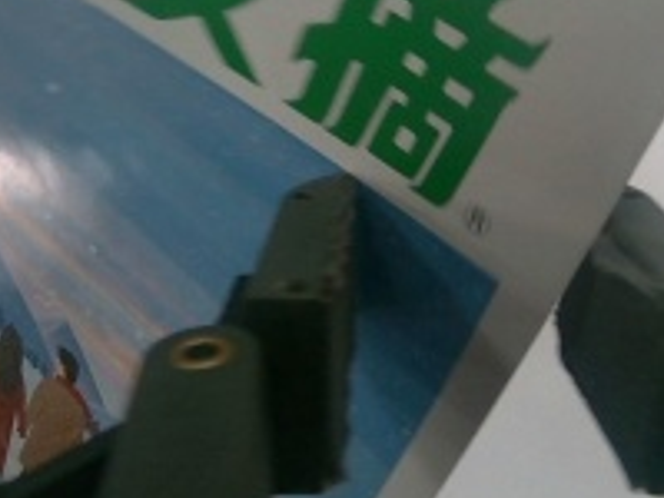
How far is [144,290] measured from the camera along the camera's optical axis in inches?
5.60

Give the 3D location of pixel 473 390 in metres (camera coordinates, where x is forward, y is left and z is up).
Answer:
(0.095, -0.019, -0.018)

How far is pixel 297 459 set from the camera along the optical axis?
80 millimetres

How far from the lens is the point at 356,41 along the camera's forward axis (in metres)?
0.091

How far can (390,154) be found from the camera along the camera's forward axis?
93mm

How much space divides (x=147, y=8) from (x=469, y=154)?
0.193 ft

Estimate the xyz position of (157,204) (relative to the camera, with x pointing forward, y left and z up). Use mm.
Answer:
(132, 31, 8)

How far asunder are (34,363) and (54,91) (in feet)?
0.229

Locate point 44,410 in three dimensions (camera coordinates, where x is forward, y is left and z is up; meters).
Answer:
(0.179, 0.067, -0.037)

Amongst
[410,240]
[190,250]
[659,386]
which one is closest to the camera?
[659,386]

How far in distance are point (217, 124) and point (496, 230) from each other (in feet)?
0.161

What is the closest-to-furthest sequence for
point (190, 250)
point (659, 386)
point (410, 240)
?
1. point (659, 386)
2. point (410, 240)
3. point (190, 250)

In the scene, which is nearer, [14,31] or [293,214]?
[293,214]

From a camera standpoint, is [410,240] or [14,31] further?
[14,31]

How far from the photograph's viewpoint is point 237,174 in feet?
0.376

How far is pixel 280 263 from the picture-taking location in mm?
80

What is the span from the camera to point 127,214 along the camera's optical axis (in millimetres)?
139

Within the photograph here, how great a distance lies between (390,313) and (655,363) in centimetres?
3.7

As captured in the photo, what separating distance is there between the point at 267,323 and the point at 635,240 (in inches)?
1.66

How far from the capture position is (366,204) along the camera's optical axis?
9.7 cm

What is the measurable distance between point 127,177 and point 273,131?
4.1 cm

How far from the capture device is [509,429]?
9.30 inches

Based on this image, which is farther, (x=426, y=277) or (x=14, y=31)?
(x=14, y=31)
